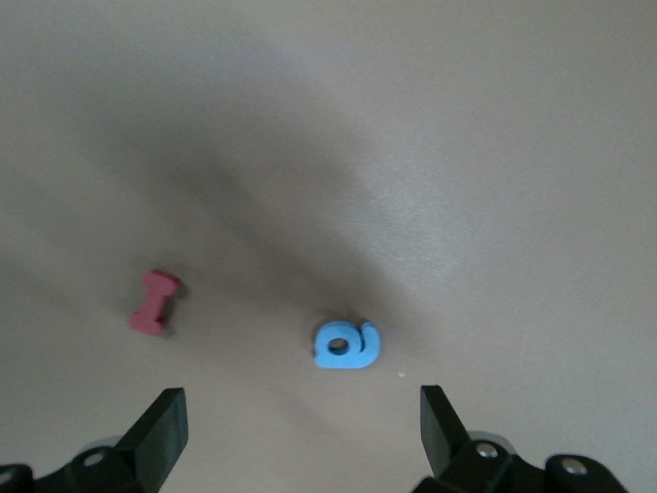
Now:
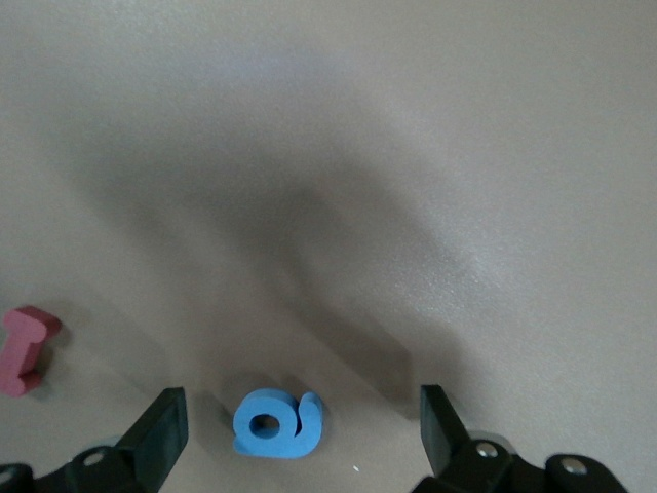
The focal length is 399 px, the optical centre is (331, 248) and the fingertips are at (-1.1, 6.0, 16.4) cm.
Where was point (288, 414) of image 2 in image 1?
[355, 336]
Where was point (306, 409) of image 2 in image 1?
[368, 332]
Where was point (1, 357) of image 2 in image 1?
[142, 307]
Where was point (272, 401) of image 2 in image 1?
[343, 328]
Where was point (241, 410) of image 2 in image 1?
[320, 336]
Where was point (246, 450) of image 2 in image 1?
[326, 364]
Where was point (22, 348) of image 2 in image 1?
[157, 299]
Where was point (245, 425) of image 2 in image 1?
[324, 346]
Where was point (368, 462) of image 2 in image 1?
[411, 370]
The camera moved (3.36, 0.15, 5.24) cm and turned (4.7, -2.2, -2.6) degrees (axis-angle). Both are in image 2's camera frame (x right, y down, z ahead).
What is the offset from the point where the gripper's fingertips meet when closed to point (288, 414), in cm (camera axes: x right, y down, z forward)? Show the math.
Same point in image 1: (355, 336)
Lens distortion: small
Without the rotation = (355, 336) rotated by (-4.7, 2.2, 2.6) degrees = (366, 373)
Parallax in x = 366 − 288 = 78 px
Pixels from centre = 366 − 331 = 35 px
Depth = (focal length × move right − pixels from centre × move ahead) / parallax = (399 × 3.36 − 35 × 5.24) / 78 = (1340.64 − 183.4) / 78 = 1157.24 / 78 = 14.8 cm
Right of the camera = (x − centre x) × depth / focal length = (288 − 331) × 14.8 / 399 = -1.6 cm
Down from the camera = (y − centre y) × depth / focal length = (414 − 248) × 14.8 / 399 = 6.2 cm
Offset = (right, down, depth) − fingertips = (-1.6, 6.2, 14.8) − (-1.1, 6.0, 16.4) = (-0.5, 0.2, -1.6) cm
Between the fingers? yes
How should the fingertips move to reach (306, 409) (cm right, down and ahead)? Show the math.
Same point in image 1: (368, 332)
Lens distortion: small
Without the rotation = (368, 332) rotated by (-4.7, 2.2, 2.6) degrees = (380, 369)
Parallax in x = 380 − 306 = 74 px
Pixels from centre = 380 − 331 = 49 px
Depth = (focal length × move right − pixels from centre × move ahead) / parallax = (399 × 3.36 − 49 × 5.24) / 74 = (1340.64 − 256.76) / 74 = 1083.88 / 74 = 14.6 cm
Right of the camera = (x − centre x) × depth / focal length = (306 − 331) × 14.6 / 399 = -0.9 cm
Down from the camera = (y − centre y) × depth / focal length = (409 − 248) × 14.6 / 399 = 5.9 cm
Offset = (right, down, depth) − fingertips = (-0.9, 5.9, 14.6) − (-1.1, 6.0, 16.4) = (0.2, -0.1, -1.8) cm
Between the fingers? yes
